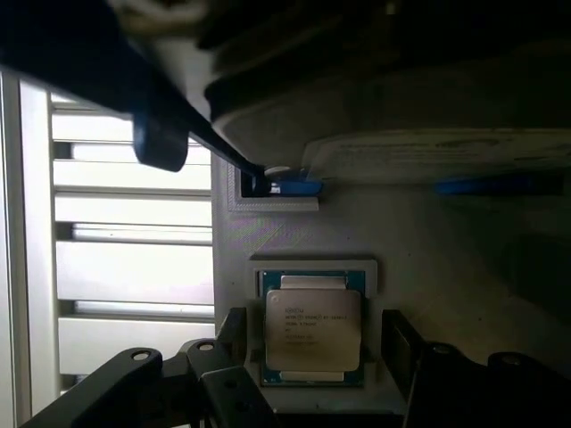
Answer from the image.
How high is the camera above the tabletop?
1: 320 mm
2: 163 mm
2
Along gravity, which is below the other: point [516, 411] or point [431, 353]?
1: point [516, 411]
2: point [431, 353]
2
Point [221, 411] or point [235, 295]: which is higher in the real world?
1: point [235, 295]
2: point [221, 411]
2
